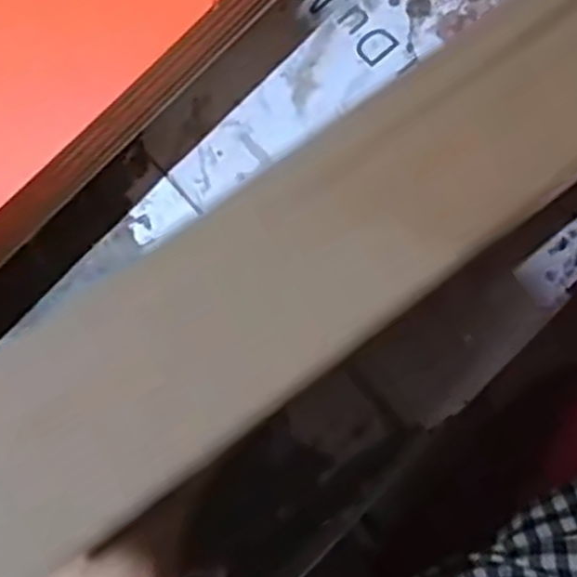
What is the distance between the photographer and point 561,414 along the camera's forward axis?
0.608 meters

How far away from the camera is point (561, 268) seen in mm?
408

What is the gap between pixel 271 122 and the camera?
464 mm

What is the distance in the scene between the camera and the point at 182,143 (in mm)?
469

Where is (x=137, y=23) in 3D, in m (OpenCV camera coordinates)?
(-0.091, -0.164, 0.455)

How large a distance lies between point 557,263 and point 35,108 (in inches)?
12.78

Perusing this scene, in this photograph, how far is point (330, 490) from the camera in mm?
400

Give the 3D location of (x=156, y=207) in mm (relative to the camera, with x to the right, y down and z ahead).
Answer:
(-78, -51, 458)

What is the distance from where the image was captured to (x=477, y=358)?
40.3 cm

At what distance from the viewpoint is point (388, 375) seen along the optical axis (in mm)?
402

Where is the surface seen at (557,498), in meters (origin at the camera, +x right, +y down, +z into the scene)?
(0.169, 0.130, 0.456)

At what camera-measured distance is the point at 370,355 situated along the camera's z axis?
1.325 feet

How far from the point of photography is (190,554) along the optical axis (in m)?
0.385

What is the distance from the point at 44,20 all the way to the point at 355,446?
320mm
